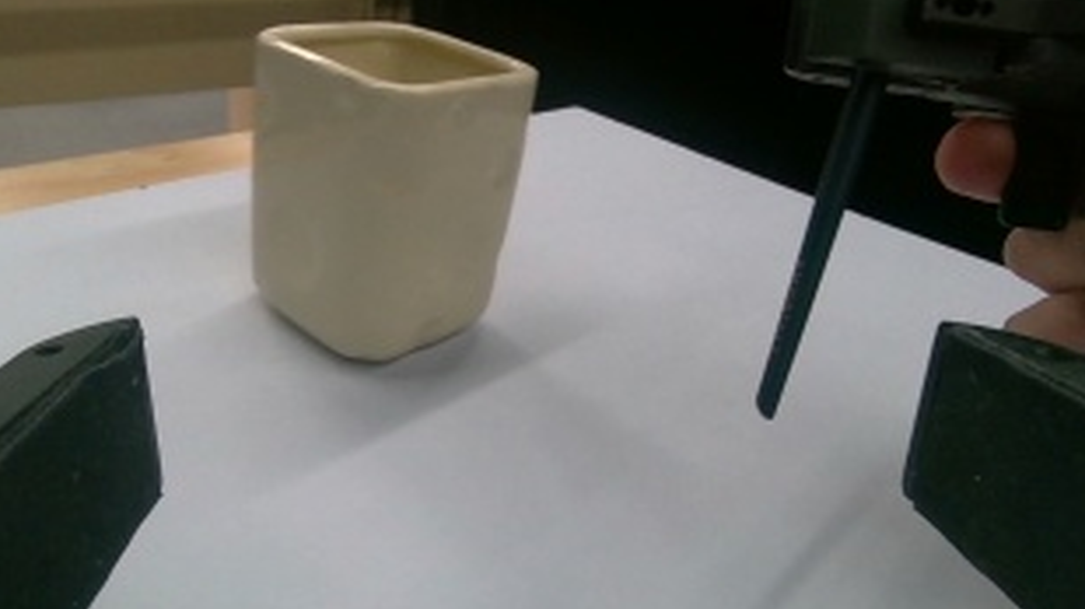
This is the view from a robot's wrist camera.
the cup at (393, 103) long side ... 14 centimeters.
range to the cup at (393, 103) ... 23 centimeters.
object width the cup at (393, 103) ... 10 centimeters.
